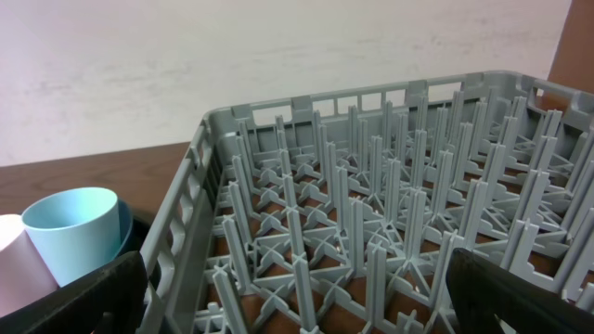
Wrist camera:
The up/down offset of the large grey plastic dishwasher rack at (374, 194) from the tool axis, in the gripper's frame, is 4.7 inches down.
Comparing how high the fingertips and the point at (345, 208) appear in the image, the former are lower.
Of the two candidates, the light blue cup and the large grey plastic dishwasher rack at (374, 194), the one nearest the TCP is the light blue cup.
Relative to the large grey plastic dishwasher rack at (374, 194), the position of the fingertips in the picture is lower.
